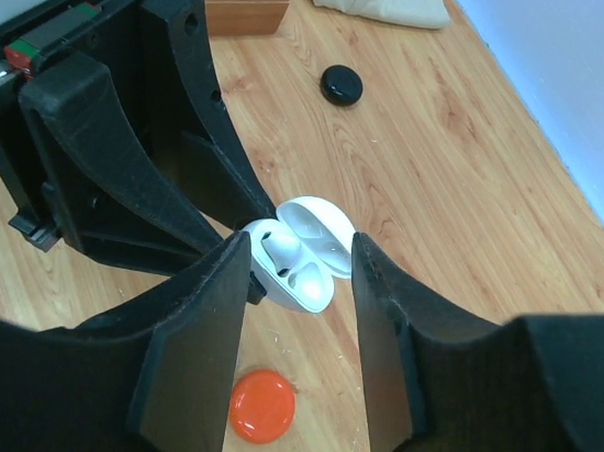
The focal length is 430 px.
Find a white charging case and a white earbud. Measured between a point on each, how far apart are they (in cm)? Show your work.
White charging case: pixel (313, 219), depth ≈ 17.8 cm
White earbud: pixel (283, 247), depth ≈ 17.4 cm
Difference across the image ≈ 1.6 cm
Depth difference = 17.8 − 17.4 = 0.4 cm
Straight-line distance = √(difference across the image² + depth difference²) = √(1.6² + 0.4²) = 1.6 cm
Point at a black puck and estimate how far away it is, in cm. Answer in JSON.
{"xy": [342, 86], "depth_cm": 46.5}
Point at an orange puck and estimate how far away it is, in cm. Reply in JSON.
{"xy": [261, 406], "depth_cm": 30.2}
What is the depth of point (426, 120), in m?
0.53
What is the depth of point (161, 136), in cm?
17.9
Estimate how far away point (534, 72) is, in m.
0.64
